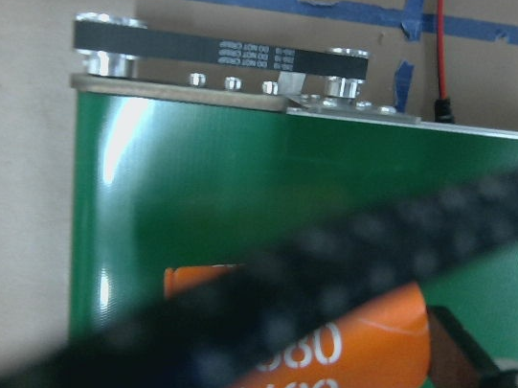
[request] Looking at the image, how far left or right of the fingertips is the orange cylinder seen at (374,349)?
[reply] 24 mm right
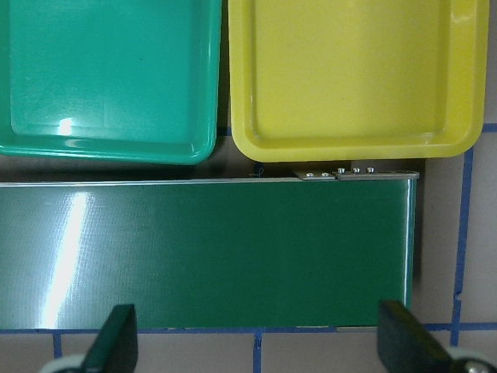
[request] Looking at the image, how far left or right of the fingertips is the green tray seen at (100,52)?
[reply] 150 mm left
